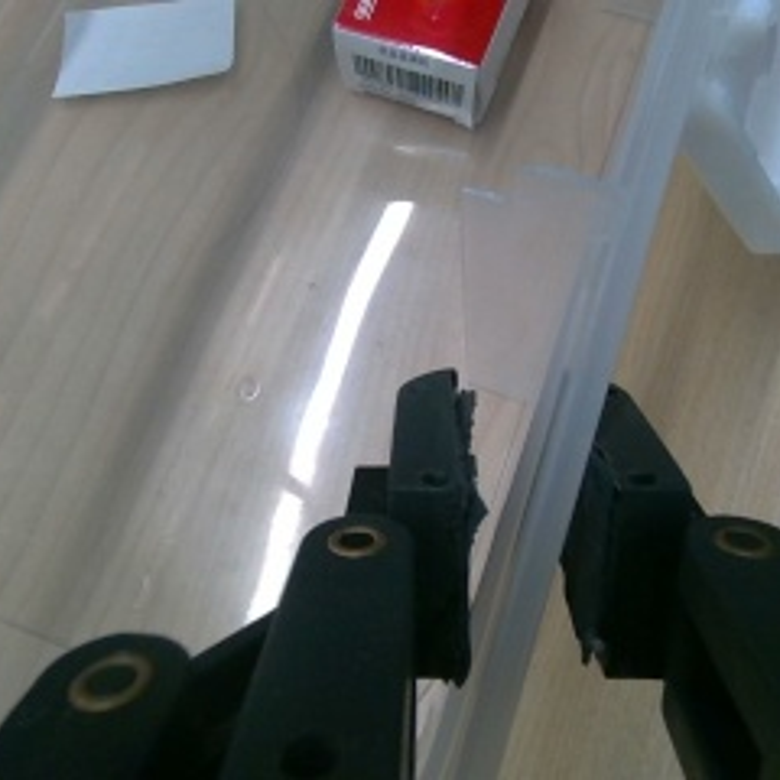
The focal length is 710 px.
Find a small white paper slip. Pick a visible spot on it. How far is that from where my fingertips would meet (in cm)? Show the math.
Where the fingertips would meet: pixel (496, 430), depth ~ 11.2 cm
Small white paper slip: pixel (138, 47), depth ~ 20.5 cm
Ahead = object depth - fingertip depth = 20.5 - 11.2 = 9.3 cm
Right of the fingertips ~ -9.6 cm
Down from the fingertips ~ -10.7 cm
Total distance = sqrt(ahead**2 + right**2 + down**2) = sqrt(9.3**2 + (-9.6)**2 + (-10.7)**2) = 17.1 cm
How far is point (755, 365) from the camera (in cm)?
17.2
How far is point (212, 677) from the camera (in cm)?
6.4
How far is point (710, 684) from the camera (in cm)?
6.9
